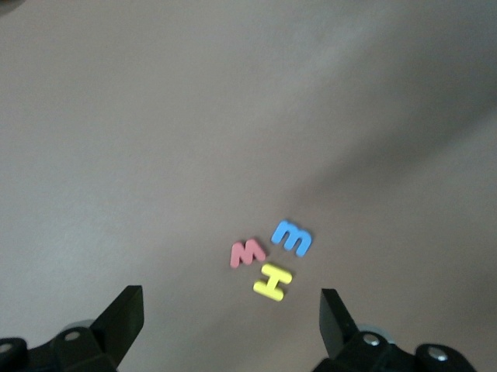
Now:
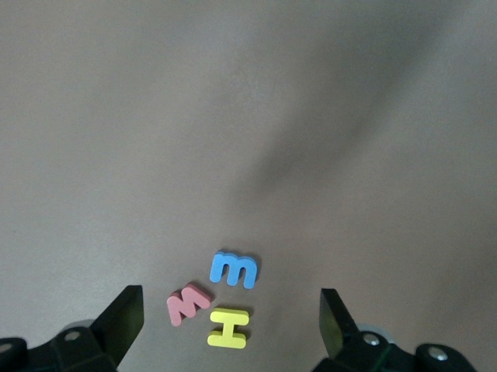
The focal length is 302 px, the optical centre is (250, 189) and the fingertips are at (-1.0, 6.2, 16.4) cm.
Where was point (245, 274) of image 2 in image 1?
[300, 244]
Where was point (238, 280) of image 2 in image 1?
[293, 247]
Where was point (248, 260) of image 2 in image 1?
[306, 234]
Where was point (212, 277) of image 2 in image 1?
[273, 238]
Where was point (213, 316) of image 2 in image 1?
[264, 269]
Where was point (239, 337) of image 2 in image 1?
[279, 291]
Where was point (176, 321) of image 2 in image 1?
[234, 263]
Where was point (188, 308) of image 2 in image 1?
[247, 256]
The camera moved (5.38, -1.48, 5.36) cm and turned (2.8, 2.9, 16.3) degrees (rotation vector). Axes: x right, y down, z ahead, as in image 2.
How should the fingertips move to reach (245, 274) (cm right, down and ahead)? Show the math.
In image 1: (300, 244)
Lens distortion: small
Without the rotation = (300, 244) rotated by (-2.8, -2.9, -16.3) degrees = (300, 245)
Shift in x = 300 - 245 = 55 px
Pixels from centre = 300 - 250 = 50 px
Depth = (focal length · move right - pixels from centre · move ahead) / shift = (302 · 5.38 - 50 · 5.36) / 55 = (1624.76 - 268) / 55 = 1356.76 / 55 = 24.7 cm
Right of the camera = (x - centre x) · depth / focal length = (245 - 250) · 24.7 / 302 = -0.4 cm
Down from the camera = (y - centre y) · depth / focal length = (274 - 189) · 24.7 / 302 = 7.0 cm
Offset = (right, down, depth) - fingertips = (-0.4, 7.0, 24.7) - (-1.0, 6.2, 16.4) = (0.6, 0.8, 8.3) cm
Between the fingers? no
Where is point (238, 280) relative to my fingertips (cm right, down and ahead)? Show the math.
In image 1: (293, 247)
Lens distortion: small
Without the rotation = (293, 247) rotated by (-2.8, -2.9, -16.3) degrees = (295, 249)
Shift in x = 295 - 238 = 57 px
Pixels from centre = 295 - 250 = 45 px
Depth = (focal length · move right - pixels from centre · move ahead) / shift = (302 · 5.38 - 45 · 5.36) / 57 = (1624.76 - 241.2) / 57 = 1383.56 / 57 = 24.3 cm
Right of the camera = (x - centre x) · depth / focal length = (238 - 250) · 24.3 / 302 = -1.0 cm
Down from the camera = (y - centre y) · depth / focal length = (280 - 189) · 24.3 / 302 = 7.3 cm
Offset = (right, down, depth) - fingertips = (-1.0, 7.3, 24.3) - (-1.0, 6.2, 16.4) = (0.0, 1.1, 7.9) cm
Between the fingers? no
